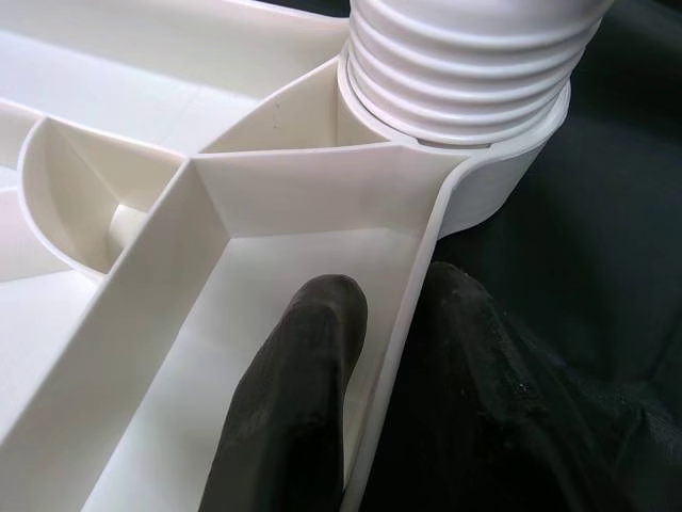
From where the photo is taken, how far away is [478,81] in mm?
85

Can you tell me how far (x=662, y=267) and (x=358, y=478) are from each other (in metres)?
0.109

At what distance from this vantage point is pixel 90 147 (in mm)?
138

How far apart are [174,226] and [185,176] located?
0.014 meters

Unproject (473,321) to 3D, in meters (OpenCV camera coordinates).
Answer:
(0.021, 0.010, 0.069)

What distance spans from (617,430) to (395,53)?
0.101 meters

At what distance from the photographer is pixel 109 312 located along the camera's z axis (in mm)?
103

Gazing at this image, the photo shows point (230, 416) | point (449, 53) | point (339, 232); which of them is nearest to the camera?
point (230, 416)

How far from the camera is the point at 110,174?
14.6 cm

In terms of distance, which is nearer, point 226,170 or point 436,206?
point 436,206

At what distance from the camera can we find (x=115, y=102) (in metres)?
0.190

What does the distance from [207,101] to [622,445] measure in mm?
185

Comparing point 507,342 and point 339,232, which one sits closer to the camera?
point 507,342

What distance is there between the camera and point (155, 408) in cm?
12.0

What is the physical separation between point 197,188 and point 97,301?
0.043 m

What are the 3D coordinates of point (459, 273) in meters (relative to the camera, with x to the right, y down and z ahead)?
(0.023, 0.004, 0.085)

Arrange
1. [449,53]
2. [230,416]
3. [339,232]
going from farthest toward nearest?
[339,232], [449,53], [230,416]

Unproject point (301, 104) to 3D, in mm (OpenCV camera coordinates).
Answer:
(-14, -48, 138)

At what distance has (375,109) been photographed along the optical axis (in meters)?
0.110

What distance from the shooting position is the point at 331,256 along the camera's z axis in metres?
0.137

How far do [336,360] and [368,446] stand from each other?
0.046 ft

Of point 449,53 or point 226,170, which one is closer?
point 449,53

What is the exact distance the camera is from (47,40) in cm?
20.3
